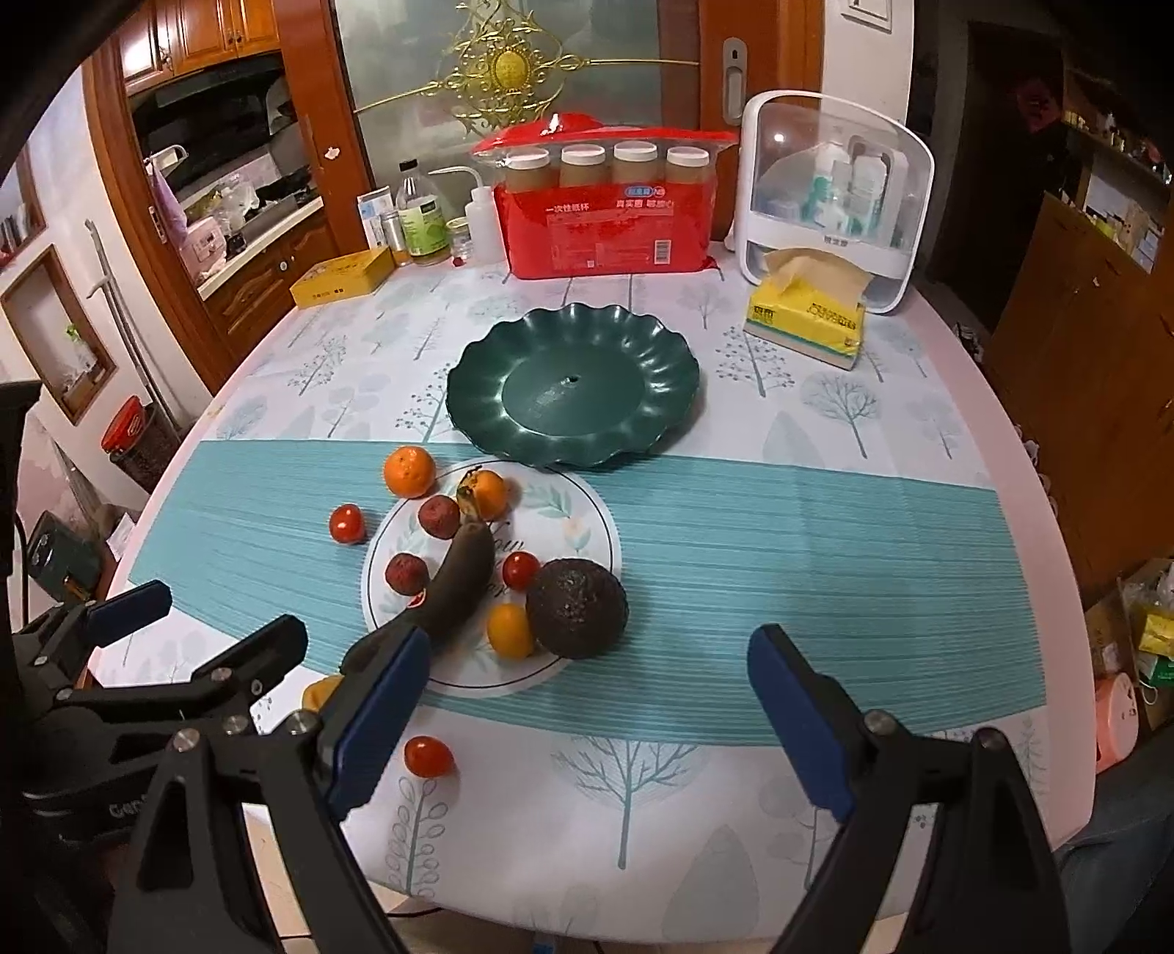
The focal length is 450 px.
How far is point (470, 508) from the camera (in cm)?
30.1
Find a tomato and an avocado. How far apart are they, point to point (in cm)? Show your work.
Tomato: pixel (425, 756), depth ~ 22.3 cm
Avocado: pixel (577, 607), depth ~ 24.5 cm
Difference in the image plane ~ 12.9 cm
Depth difference = 24.5 - 22.3 = 2.2 cm
Distance = sqrt(difference in the image plane**2 + depth difference**2) = sqrt(12.9**2 + 2.2**2) = 13.1 cm
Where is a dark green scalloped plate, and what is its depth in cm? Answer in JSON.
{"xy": [577, 385], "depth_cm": 41.8}
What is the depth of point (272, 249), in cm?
115.3
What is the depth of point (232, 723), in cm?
7.4
